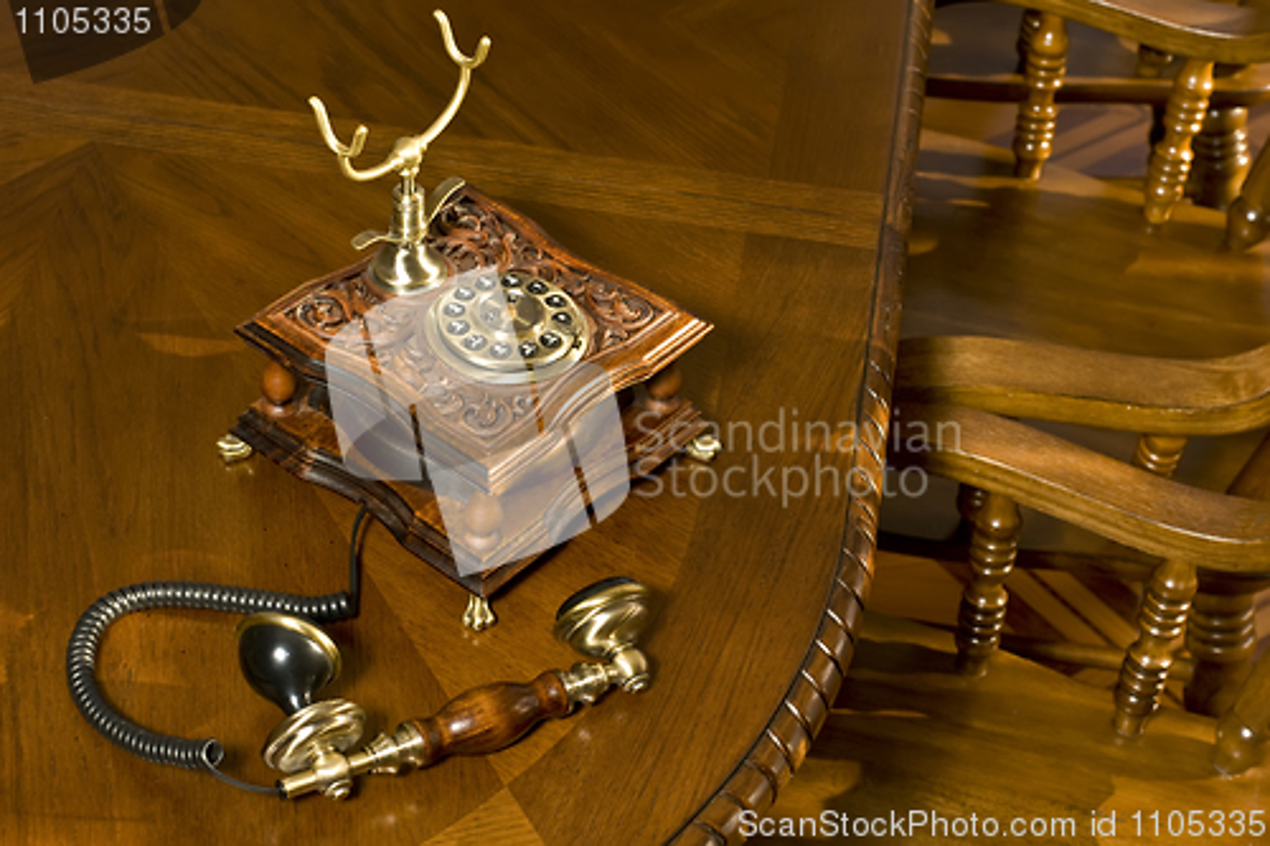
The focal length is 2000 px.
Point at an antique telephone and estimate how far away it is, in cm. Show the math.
Pixel: (471, 374)
Opposite edges: (323, 278), (628, 486)
Size in the image = √((628 - 323)² + (486 - 278)²) = 369 px
Actual size ≈ 20.4 cm
Distance from the camera = focal length · actual size / size in the image = 2000 · 20.4 / 369 = 110.6 cm
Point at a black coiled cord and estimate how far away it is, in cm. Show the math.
Pixel: (196, 600)
Opposite edges: (80, 712), (359, 560)
Size in the image = √((359 - 80)² + (712 - 560)²) = 318 px
Actual size ≈ 16.4 cm
Distance from the camera = focal length · actual size / size in the image = 2000 · 16.4 / 318 = 103.1 cm
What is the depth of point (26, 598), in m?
1.066
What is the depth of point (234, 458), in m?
1.141
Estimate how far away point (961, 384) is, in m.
1.357
